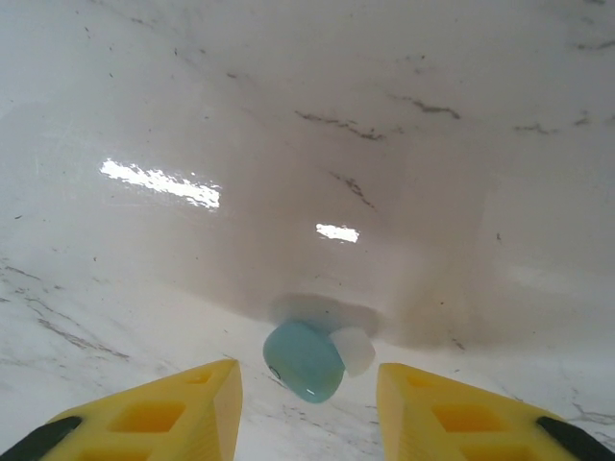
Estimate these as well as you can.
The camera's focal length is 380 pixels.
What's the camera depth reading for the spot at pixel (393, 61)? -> 64 millimetres.
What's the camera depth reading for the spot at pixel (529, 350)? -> 95 millimetres.
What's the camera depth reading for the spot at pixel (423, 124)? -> 69 millimetres.
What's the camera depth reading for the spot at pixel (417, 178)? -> 75 millimetres.
